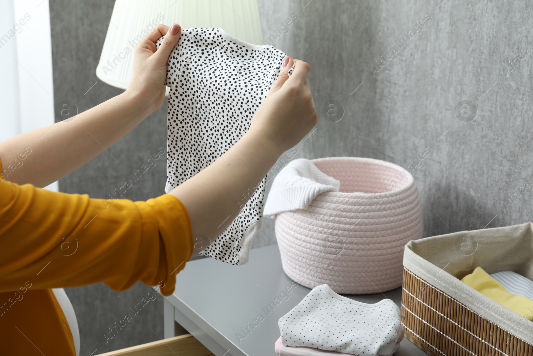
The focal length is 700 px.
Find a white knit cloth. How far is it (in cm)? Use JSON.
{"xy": [297, 187], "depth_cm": 127.0}
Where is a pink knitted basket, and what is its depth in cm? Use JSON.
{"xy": [352, 228], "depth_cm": 122.5}
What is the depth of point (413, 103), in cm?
136.8
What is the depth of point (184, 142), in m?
1.17
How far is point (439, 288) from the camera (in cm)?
105.7
